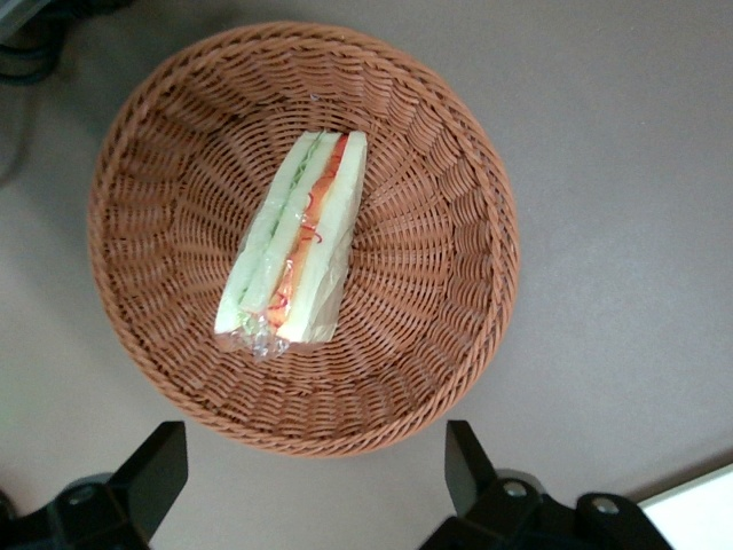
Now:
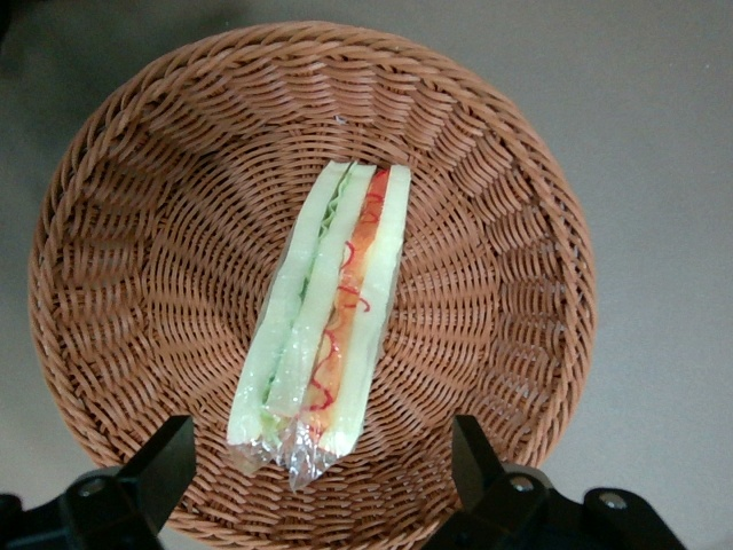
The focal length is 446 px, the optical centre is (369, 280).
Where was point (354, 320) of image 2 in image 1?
[309, 249]
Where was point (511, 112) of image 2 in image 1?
[438, 83]
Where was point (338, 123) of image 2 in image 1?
[312, 100]
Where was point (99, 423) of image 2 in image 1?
[142, 341]
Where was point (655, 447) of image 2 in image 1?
[602, 371]
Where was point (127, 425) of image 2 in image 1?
[163, 345]
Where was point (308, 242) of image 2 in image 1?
[281, 194]
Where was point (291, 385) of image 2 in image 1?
[258, 293]
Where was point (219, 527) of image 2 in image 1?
[233, 422]
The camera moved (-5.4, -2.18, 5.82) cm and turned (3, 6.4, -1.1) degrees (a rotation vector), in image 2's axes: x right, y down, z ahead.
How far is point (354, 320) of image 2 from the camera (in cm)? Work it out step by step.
Same point in image 1: (309, 249)
Lens distortion: small
Corrected for the turn = (309, 249) rotated by (-3, -6.4, 1.1) degrees = (258, 270)
Shift in x = 258 - 354 = -96 px
Pixels from centre = 258 - 369 = -111 px
Depth = (focal length * move right - pixels from centre * move ahead) / shift = (446 * (-5.4) - (-111) * 5.82) / (-96) = (-2408.4 - (-646.02)) / (-96) = -1762.38 / (-96) = 18.4 cm
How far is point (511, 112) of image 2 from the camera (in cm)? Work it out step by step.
Same point in image 1: (438, 83)
Lens distortion: small
Corrected for the turn = (438, 83) rotated by (-3, -6.4, 1.1) degrees = (390, 113)
Shift in x = 390 - 511 = -121 px
Pixels from centre = 390 - 369 = 21 px
Depth = (focal length * move right - pixels from centre * move ahead) / shift = (446 * (-5.4) - 21 * 5.82) / (-121) = (-2408.4 - 122.22) / (-121) = -2530.62 / (-121) = 20.9 cm
